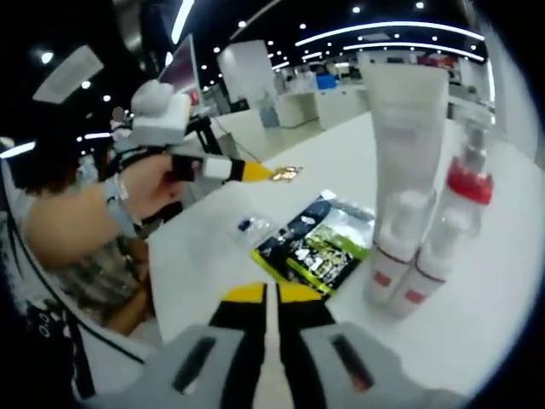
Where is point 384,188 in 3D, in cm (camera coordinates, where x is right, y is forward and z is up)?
(8.3, 11.4, 1.1)

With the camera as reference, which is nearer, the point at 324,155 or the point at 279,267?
the point at 279,267

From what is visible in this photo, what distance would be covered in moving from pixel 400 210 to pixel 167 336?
0.889 feet

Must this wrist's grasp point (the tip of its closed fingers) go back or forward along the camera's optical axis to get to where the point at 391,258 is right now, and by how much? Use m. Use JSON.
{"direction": "back", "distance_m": 0.038}

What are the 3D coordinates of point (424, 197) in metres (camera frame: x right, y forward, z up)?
(0.082, 0.070, 0.003)

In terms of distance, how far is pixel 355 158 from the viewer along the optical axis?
0.36 meters

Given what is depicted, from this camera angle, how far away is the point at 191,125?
15.66 inches

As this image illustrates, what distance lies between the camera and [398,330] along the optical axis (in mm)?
101

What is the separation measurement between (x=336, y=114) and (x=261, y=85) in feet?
6.57

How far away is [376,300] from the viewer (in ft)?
0.40

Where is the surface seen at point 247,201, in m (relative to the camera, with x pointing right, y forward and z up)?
(-0.049, 0.341, 0.004)

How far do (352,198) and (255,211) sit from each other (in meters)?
0.17

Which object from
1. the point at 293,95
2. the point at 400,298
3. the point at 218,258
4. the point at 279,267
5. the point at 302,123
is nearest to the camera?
the point at 400,298

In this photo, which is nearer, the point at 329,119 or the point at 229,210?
the point at 229,210

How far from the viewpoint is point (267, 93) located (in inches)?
135.97

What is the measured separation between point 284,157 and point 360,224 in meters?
0.30

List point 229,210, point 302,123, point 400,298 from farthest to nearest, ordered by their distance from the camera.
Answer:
point 302,123
point 229,210
point 400,298

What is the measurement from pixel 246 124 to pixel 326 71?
3.32 metres

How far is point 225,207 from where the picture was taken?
34.7 cm

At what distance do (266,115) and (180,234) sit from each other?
3.91 metres

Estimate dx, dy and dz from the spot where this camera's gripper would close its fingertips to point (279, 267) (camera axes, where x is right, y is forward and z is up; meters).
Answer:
(-0.003, 0.073, -0.021)

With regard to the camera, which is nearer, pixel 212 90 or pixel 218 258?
pixel 218 258

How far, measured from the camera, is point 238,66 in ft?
9.59

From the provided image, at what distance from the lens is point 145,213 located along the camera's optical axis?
17.9cm

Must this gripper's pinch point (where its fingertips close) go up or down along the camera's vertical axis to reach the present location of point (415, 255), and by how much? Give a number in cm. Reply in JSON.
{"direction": "up", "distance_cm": 2.5}

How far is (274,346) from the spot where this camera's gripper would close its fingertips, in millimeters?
81

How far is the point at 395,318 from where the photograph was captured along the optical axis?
0.11 metres
